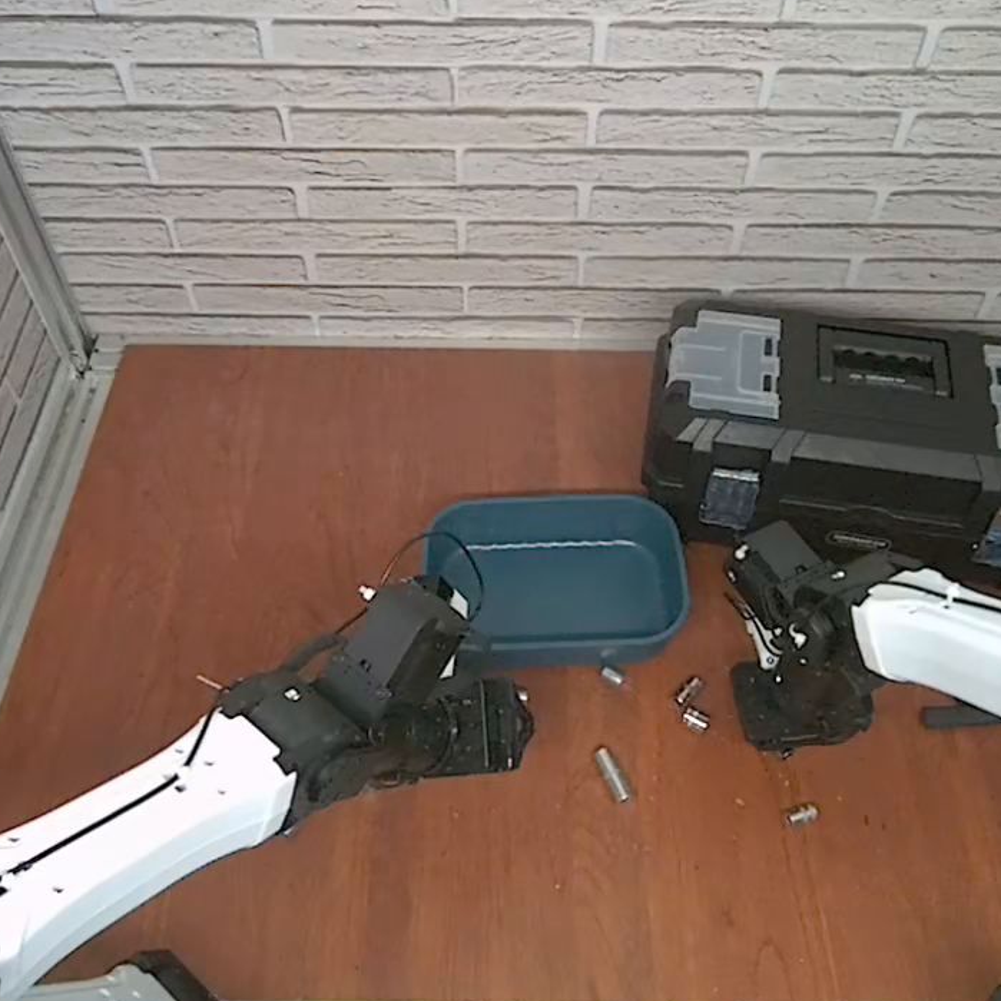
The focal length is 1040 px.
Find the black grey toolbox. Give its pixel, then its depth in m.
(957, 453), 0.916 m
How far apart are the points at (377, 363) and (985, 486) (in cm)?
66.7
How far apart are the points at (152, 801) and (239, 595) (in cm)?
51.2
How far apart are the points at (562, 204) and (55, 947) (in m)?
0.86
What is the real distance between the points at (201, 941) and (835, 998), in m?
0.50
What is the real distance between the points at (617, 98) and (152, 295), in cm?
58.7
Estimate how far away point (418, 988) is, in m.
0.81
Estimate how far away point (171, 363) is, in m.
1.23
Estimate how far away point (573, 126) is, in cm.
105.0
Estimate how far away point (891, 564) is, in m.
0.70
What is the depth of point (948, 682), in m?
0.61
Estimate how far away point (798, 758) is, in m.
0.91
